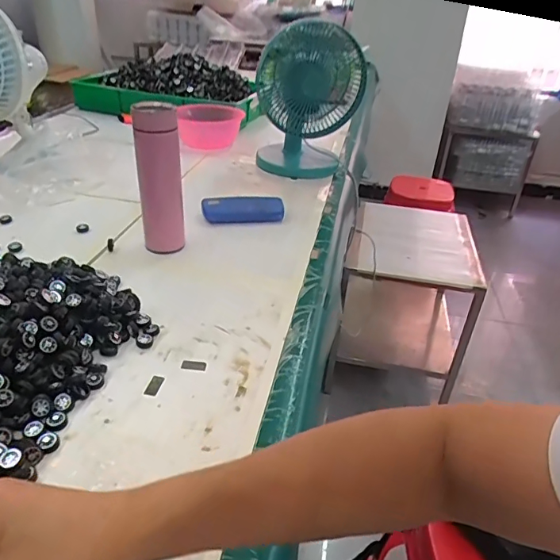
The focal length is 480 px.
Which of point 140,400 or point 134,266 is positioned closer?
point 140,400

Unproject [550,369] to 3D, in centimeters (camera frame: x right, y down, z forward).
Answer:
(108.2, 35.7, 190.6)

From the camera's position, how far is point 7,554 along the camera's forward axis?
24.5cm

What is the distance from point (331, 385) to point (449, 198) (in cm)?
103.6

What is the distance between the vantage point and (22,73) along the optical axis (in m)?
0.874

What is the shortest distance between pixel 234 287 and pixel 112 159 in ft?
1.628

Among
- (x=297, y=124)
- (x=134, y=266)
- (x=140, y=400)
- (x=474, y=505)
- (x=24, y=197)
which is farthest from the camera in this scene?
(x=297, y=124)

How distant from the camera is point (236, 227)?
0.831 meters

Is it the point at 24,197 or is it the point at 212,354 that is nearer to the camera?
the point at 212,354

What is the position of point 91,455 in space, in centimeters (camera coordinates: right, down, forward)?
(-17.3, 16.1, 43.7)

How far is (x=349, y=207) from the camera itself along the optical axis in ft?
3.762

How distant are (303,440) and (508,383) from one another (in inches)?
71.62

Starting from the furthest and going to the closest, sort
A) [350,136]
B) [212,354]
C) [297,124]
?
[350,136] → [297,124] → [212,354]

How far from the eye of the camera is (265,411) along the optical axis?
1.636ft

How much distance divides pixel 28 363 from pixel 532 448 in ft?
1.483

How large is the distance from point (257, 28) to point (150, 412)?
2.531m

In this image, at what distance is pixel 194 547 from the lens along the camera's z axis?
0.964 feet

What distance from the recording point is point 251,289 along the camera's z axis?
0.674 m

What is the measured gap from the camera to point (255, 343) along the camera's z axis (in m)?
0.582

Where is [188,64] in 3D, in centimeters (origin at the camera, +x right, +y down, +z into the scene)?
(-28.0, -65.7, 145.3)

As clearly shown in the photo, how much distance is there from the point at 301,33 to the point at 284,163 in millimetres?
268

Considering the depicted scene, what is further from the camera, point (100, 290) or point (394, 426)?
point (100, 290)

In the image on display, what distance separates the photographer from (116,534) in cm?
26.7
